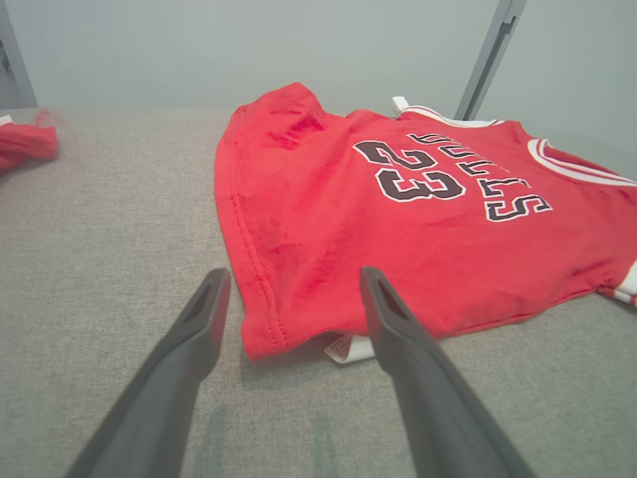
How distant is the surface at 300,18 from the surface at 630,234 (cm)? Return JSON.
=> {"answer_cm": 61.2}
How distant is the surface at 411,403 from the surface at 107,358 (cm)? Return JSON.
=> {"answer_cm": 15.1}
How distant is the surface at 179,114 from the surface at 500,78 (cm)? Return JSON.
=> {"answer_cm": 78.3}
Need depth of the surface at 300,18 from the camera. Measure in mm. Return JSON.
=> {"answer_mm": 615}
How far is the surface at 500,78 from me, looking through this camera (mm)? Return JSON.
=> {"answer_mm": 805}
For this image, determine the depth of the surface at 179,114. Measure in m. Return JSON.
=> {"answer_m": 0.375}
